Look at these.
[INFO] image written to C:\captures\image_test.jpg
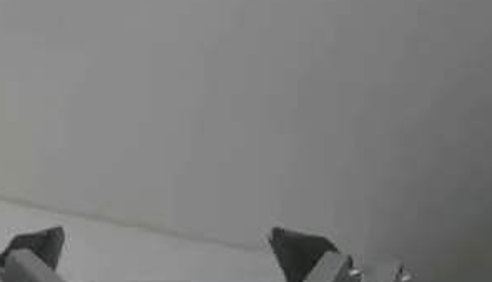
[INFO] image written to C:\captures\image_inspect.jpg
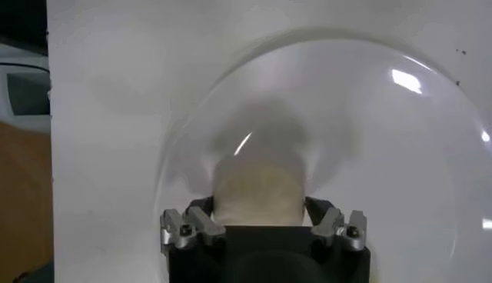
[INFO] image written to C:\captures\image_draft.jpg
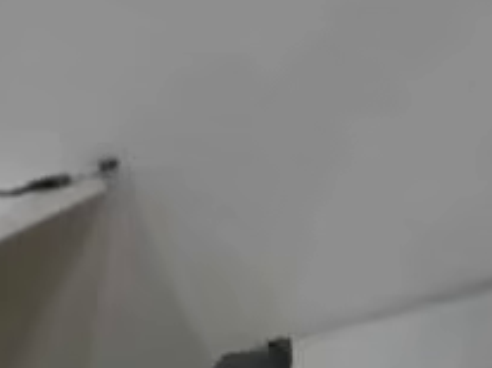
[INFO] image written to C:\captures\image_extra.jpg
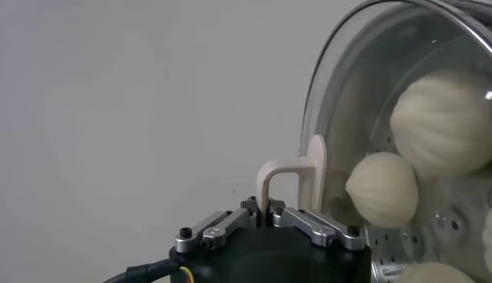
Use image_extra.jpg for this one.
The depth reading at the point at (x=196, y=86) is 47.6 centimeters.
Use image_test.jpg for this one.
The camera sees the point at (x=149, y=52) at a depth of 51.2 centimeters.
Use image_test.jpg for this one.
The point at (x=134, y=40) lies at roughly 50.8 centimeters from the camera.
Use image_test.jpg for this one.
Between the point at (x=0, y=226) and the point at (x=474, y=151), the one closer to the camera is the point at (x=0, y=226).
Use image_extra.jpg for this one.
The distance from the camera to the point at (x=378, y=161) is 25.4 centimeters.
